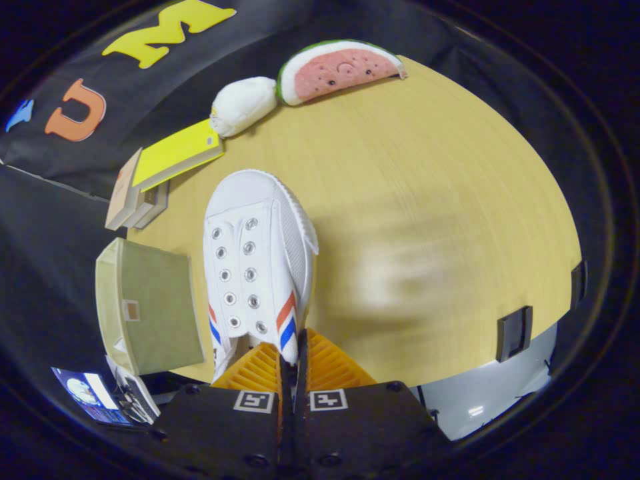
1. Compute the depth of the table at <427, 201> in camera coordinates.
262 mm
2. I'd like to know the distance between point <317, 382> and point <347, 261>.
212 mm
3. How far away does point <385, 165> sit from the point where this was shot?
296 mm
